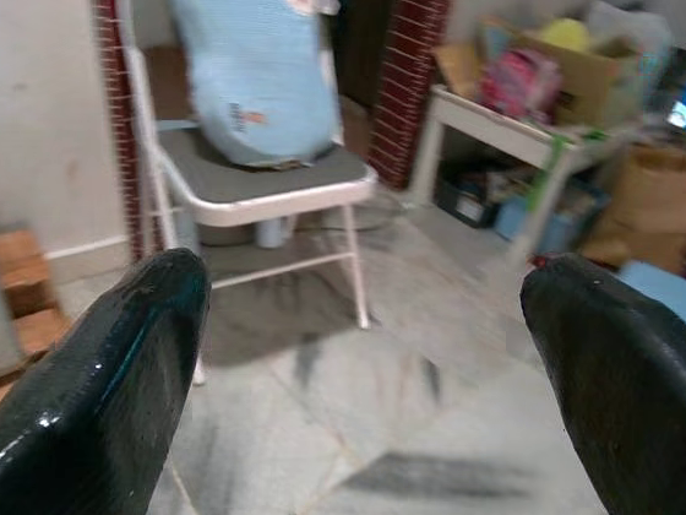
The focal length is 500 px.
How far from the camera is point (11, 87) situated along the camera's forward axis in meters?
0.920

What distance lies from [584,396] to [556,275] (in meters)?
0.022

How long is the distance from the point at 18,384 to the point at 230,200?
80.6 cm

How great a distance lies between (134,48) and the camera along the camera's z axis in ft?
2.932

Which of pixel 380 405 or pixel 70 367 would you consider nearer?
pixel 70 367

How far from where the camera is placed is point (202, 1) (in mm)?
877

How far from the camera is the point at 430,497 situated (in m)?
0.907

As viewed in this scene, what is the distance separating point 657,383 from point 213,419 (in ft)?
3.253

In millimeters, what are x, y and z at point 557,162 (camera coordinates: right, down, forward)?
(566, -250, 1312)

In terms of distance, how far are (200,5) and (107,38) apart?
219mm

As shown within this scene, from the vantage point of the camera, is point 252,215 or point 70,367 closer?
point 70,367

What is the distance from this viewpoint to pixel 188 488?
2.822 feet

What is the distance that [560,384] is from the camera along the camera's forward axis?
0.090 metres

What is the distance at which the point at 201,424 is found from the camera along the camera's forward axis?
953 millimetres

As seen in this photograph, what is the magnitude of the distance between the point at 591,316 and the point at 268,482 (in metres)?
0.913

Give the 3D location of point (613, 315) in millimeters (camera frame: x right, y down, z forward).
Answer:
(40, 9, 75)

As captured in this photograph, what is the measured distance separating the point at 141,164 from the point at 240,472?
66.6 cm

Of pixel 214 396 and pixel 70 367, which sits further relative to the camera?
pixel 214 396

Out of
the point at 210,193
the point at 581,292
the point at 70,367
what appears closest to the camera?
the point at 70,367

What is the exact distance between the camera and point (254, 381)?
1048 mm

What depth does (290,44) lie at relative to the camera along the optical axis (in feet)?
3.139

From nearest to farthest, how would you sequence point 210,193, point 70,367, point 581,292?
point 70,367, point 581,292, point 210,193

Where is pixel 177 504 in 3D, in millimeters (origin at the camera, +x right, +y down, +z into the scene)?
(-282, 419, 837)
